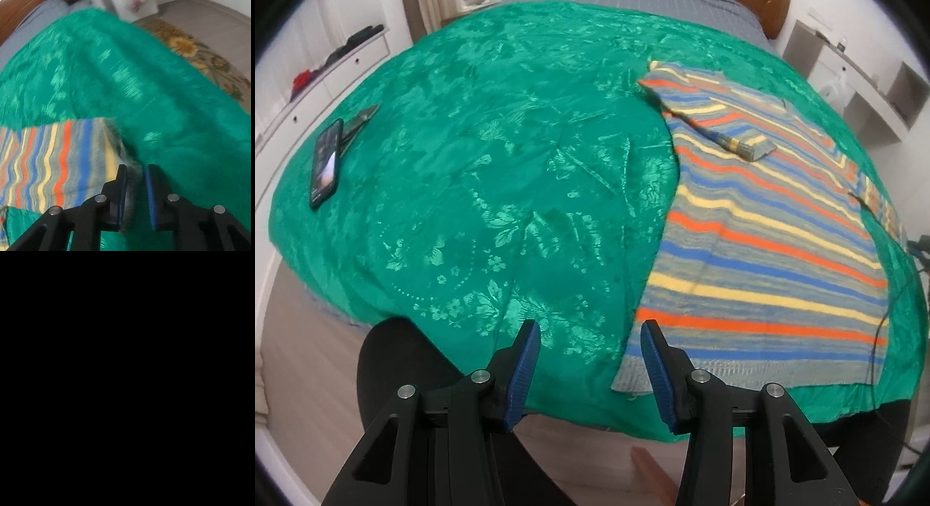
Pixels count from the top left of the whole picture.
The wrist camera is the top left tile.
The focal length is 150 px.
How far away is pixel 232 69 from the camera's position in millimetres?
736

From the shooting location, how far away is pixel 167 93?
165 millimetres

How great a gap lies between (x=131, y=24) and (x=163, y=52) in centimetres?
22.9

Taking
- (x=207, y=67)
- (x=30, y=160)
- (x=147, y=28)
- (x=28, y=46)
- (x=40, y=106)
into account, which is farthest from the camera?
(x=147, y=28)

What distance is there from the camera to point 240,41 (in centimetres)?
82.0

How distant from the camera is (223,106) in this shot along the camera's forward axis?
0.541 ft

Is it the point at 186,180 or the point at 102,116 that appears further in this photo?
the point at 102,116

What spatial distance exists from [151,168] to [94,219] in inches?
2.43

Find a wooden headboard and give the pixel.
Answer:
(11, 19)

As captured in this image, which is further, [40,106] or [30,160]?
[40,106]

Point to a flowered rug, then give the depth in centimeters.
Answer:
[218, 68], 77.7 centimeters

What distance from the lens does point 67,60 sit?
262 mm

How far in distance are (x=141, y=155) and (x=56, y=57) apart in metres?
0.29

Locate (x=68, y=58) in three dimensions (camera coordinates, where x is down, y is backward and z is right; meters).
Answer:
(-0.136, -0.266, -0.117)

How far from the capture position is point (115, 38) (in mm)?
293

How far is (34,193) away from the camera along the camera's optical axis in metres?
0.16

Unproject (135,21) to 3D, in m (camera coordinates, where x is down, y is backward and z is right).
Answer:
(-1.055, -1.254, 0.080)

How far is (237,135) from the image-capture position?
137 millimetres
